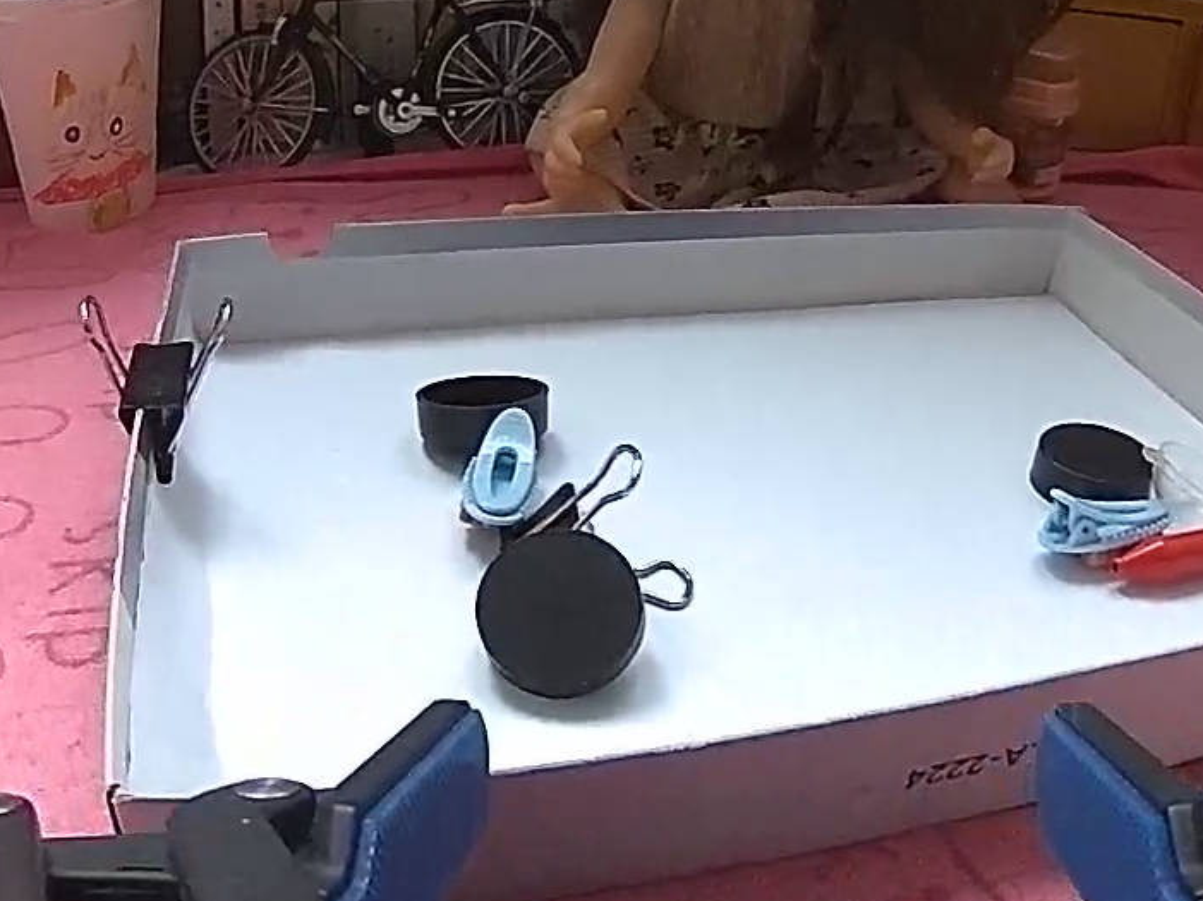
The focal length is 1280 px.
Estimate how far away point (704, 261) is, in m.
0.40
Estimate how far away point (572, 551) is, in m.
0.25
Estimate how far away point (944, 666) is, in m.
0.27
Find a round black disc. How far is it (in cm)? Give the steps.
Location: (555, 608)
Edges: (533, 534), (587, 696)
Size in the image = sqrt((587 - 533)^2 + (696 - 534)^2) = 171 px
True size ≈ 3.4 cm
Depth = focal length * true size / size in the image = 1280 * 3.4 / 171 = 25.5 cm
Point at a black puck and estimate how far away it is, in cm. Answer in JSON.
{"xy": [1088, 460], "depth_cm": 32.9}
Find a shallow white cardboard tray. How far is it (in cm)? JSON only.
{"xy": [831, 392], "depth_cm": 36.5}
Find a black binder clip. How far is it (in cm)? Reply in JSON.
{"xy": [155, 383], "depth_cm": 26.4}
